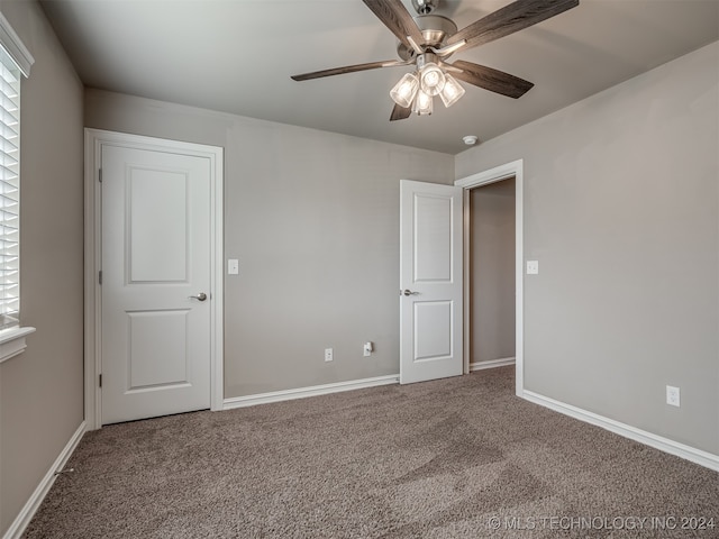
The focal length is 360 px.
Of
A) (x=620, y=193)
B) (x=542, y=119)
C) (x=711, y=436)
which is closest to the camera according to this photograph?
(x=711, y=436)

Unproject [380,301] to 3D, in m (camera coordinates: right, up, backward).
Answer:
(0.21, -0.32, -3.59)

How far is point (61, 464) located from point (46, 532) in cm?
56

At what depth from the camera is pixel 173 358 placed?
2.79 m

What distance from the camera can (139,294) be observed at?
8.80ft

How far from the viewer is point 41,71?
179cm

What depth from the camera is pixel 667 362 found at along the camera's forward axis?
2.25m

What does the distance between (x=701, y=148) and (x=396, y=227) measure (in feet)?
7.45

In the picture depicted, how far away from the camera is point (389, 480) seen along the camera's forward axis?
6.33ft

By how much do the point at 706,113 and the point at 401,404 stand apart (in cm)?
276

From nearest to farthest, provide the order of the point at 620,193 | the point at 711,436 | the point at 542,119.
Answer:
the point at 711,436
the point at 620,193
the point at 542,119

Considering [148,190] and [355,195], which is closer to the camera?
[148,190]

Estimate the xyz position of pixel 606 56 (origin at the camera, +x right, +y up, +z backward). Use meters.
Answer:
(1.47, 1.27, -2.17)

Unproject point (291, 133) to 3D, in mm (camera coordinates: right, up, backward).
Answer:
(-597, 1199, -3191)

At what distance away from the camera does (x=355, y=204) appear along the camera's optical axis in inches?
137

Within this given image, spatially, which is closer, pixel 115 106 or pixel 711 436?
pixel 711 436

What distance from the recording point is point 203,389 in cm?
288

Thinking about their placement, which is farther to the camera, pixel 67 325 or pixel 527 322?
pixel 527 322

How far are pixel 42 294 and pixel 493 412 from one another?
2992 mm

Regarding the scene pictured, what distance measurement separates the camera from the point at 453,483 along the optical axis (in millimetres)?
1895

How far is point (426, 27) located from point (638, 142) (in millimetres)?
1717

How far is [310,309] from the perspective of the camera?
3260 mm

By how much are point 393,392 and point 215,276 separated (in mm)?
1861
